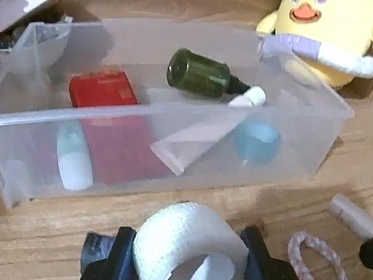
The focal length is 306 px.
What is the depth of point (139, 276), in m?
0.10
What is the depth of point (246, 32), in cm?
30.9
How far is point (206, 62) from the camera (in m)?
0.29
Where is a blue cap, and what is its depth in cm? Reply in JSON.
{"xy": [257, 141], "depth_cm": 20.4}
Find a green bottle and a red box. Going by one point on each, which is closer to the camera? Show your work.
Green bottle: pixel (200, 73), depth ≈ 28.9 cm
Red box: pixel (103, 88), depth ≈ 26.3 cm
Depths: 26.3 < 28.9
Closer to the camera: red box
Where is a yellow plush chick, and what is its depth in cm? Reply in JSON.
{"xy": [332, 32], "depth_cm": 31.5}
